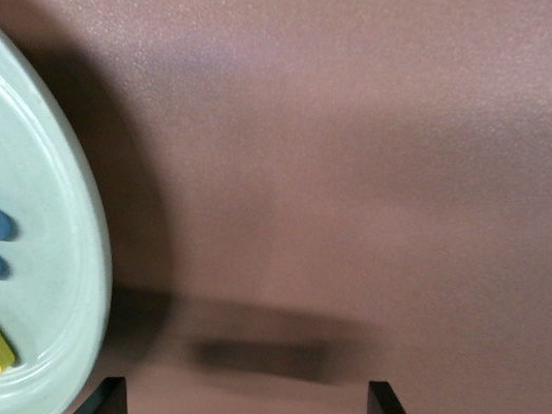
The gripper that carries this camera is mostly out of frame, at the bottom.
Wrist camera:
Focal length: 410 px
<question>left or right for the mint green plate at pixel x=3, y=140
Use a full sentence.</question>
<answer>Relative to the gripper, the mint green plate at pixel x=3, y=140 is on the left.</answer>
